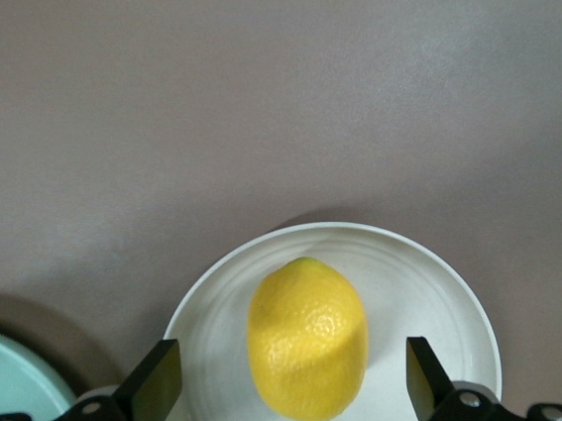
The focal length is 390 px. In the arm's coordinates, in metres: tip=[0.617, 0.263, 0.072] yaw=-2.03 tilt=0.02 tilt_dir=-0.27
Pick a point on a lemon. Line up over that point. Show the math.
Lemon: at (307, 325)
Spot straight below the gripper: (295, 330)
Error right in the picture ≈ 0.006 m
Error up in the picture ≈ 0.002 m
Picture right, in the arm's axes = (cos(yaw), sin(yaw)) = (cos(-2.03), sin(-2.03)) = (-0.443, -0.896)
Picture up, in the arm's axes = (-sin(yaw), cos(yaw)) = (0.896, -0.443)
Move = error right · picture right + error up · picture up = 0.006 · (-0.443, -0.896) + 0.002 · (0.896, -0.443) = (-0.001, -0.006) m
New position = tip + move = (0.617, 0.263) + (-0.001, -0.006) = (0.616, 0.257) m
Length of the move = √((-0.001)² + (-0.006)²) = 0.006 m
Lined up before moving (within 0.02 m)? 0.006 < 0.02, so yes
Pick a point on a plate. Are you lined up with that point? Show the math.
Plate: at (412, 295)
Spot straight below the gripper: (295, 330)
Error right in the picture ≈ 0.068 m
Error up in the picture ≈ -0.003 m
Picture right, in the arm's axes = (cos(yaw), sin(yaw)) = (cos(-2.03), sin(-2.03)) = (-0.443, -0.896)
Picture up, in the arm's axes = (-sin(yaw), cos(yaw)) = (0.896, -0.443)
Move = error right · picture right + error up · picture up = 0.068 · (-0.443, -0.896) + (-0.003) · (0.896, -0.443) = (-0.033, -0.060) m
New position = tip + move = (0.617, 0.263) + (-0.033, -0.060) = (0.584, 0.203) m
Length of the move = √((-0.033)² + (-0.060)²) = 0.068 m
Lined up (within 0.02 m)? 0.068 ≥ 0.02, so no
